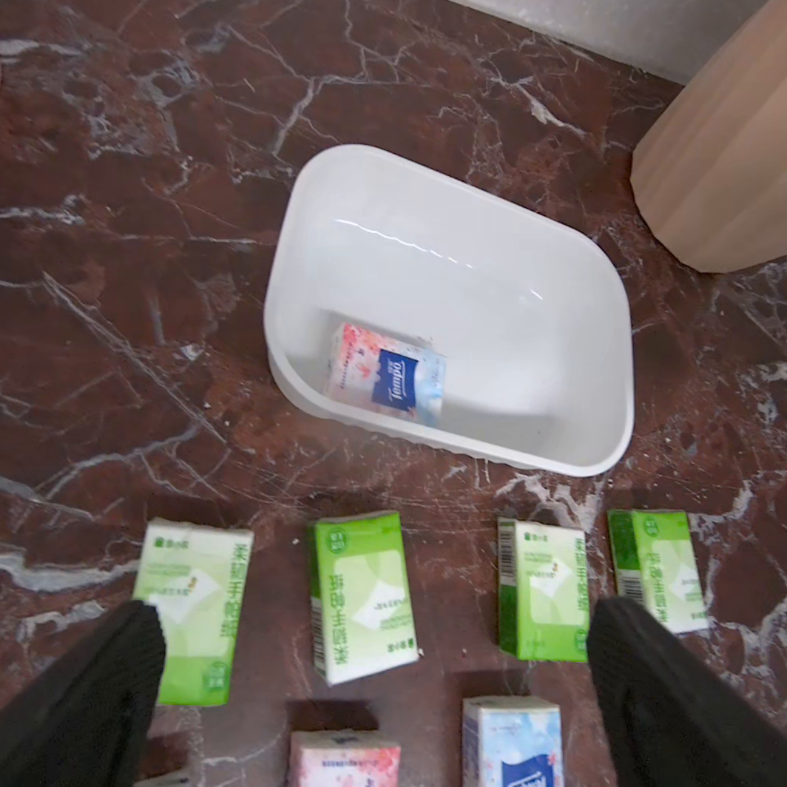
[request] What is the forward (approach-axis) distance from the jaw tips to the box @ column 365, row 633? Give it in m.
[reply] 0.108 m ahead.
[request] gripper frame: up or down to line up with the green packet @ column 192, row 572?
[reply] For pointing at the green packet @ column 192, row 572, the required vertical shift in the gripper frame is down.
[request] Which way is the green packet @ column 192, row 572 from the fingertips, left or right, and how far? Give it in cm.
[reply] For the green packet @ column 192, row 572: 8.9 cm to the left.
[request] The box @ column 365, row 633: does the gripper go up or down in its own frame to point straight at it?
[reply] In the gripper's own frame, pointing straight at the box @ column 365, row 633 requires the gripper to move down.
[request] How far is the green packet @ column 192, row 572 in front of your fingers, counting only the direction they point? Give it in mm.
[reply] 108 mm or so.
